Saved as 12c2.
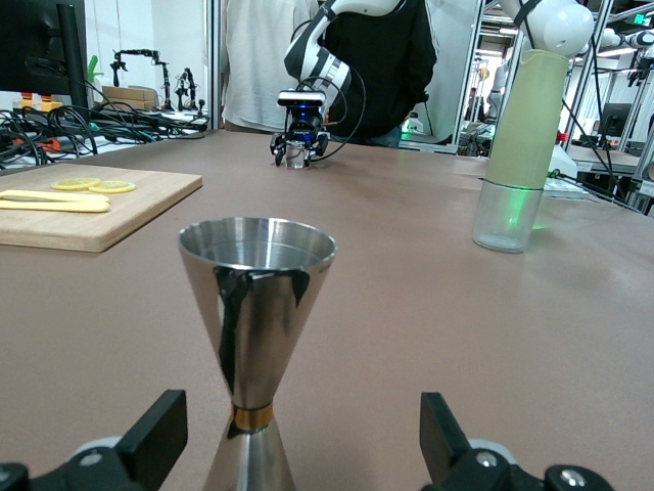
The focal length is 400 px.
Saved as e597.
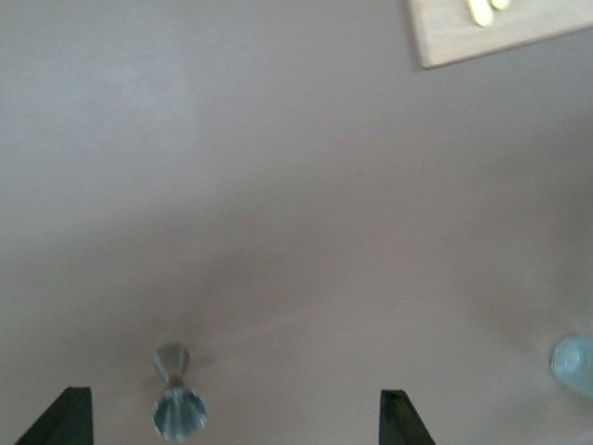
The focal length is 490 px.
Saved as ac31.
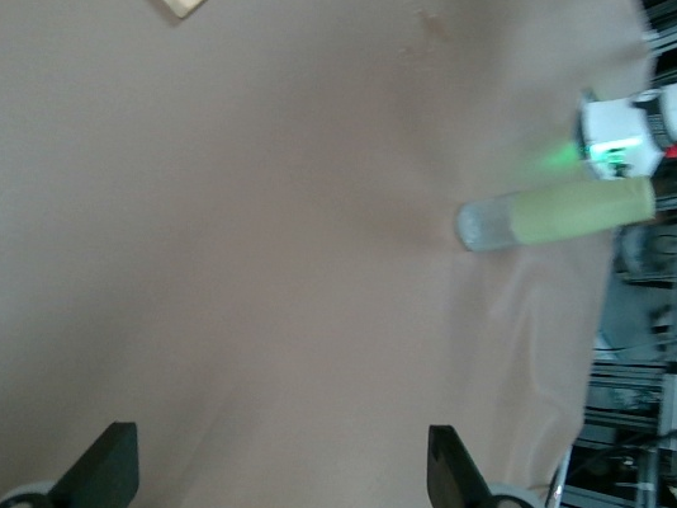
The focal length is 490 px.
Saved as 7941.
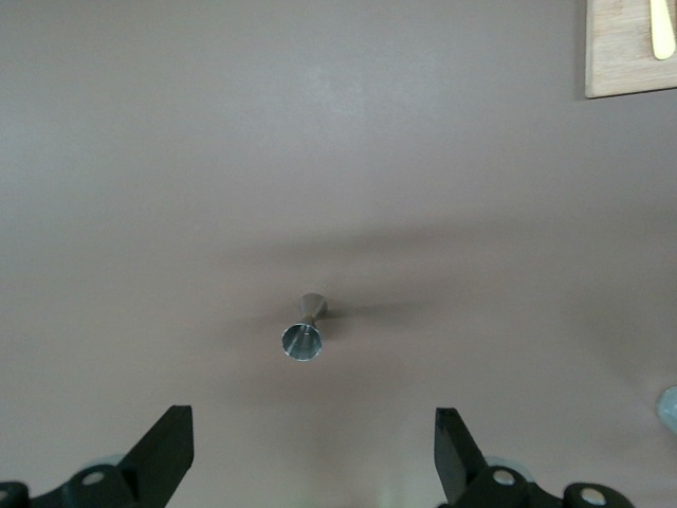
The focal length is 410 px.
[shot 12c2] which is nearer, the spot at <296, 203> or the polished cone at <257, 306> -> polished cone at <257, 306>
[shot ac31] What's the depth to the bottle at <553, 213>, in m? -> 0.603
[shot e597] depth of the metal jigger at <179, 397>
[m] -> 0.442
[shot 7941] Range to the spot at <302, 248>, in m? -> 0.566
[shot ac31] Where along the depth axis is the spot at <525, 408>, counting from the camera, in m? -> 0.772
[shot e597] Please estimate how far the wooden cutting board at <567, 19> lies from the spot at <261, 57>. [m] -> 0.386
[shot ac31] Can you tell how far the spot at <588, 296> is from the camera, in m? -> 0.988
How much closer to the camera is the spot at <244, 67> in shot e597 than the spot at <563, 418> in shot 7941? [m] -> 0.103
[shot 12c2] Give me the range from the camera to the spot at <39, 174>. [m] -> 0.572
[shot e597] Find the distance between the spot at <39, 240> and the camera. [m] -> 0.476
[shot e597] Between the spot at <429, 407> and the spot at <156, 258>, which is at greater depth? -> spot at <429, 407>
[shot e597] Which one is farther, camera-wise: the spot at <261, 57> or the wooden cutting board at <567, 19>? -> wooden cutting board at <567, 19>
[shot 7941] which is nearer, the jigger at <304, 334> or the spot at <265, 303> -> jigger at <304, 334>
